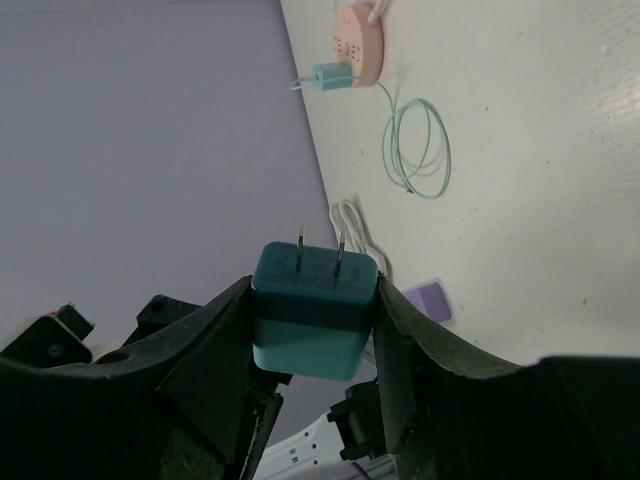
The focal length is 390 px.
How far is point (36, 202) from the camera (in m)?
0.68
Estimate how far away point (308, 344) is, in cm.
13.5
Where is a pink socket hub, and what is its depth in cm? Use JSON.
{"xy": [358, 47], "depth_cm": 48.3}
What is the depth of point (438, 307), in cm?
48.0
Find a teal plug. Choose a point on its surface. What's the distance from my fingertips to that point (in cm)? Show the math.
Where the fingertips would meet: at (313, 286), depth ≈ 14.9 cm
Teal plug: at (314, 294), depth ≈ 12.2 cm
Forward = object depth - fingertip depth = 12.2 - 14.9 = -2.7 cm
Right of the fingertips ≈ 0.1 cm
Down from the fingertips ≈ -0.1 cm
Distance = √(forward² + right² + down²) = √((-2.7)² + 0.1² + (-0.1)²) = 2.7 cm
